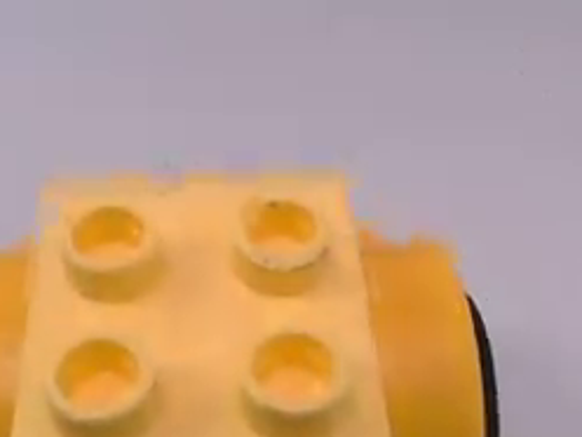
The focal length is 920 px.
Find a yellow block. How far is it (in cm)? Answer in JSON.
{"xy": [200, 435], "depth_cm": 7.4}
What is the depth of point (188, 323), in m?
0.082
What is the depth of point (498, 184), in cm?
15.1
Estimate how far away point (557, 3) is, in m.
0.185
